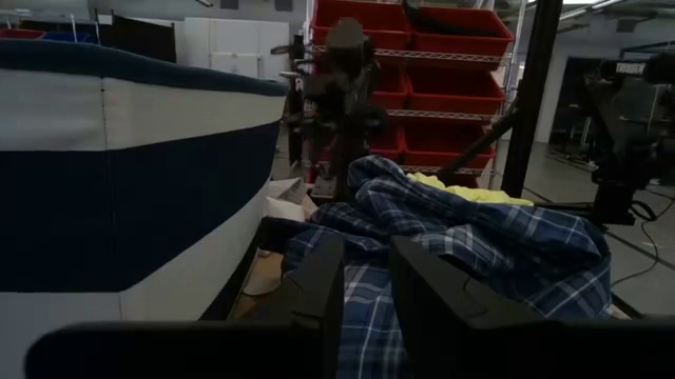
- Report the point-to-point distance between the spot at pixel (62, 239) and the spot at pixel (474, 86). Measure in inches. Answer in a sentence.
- The vector from the spot at pixel (62, 239) to the spot at pixel (474, 86) has a length of 100.0 in.
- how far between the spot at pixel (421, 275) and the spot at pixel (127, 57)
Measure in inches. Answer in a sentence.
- The spot at pixel (127, 57) lies at a distance from the spot at pixel (421, 275) of about 4.9 in.
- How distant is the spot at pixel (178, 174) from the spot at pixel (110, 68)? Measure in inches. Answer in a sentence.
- From the spot at pixel (110, 68) to the spot at pixel (178, 174) it is 2.2 in.
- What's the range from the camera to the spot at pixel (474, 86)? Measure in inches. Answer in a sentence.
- The estimated depth of the spot at pixel (474, 86) from the camera is 91.8 in.
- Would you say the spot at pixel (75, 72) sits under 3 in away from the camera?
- no
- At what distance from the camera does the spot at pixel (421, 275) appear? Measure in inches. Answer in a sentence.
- The spot at pixel (421, 275) sits 3.1 in from the camera.
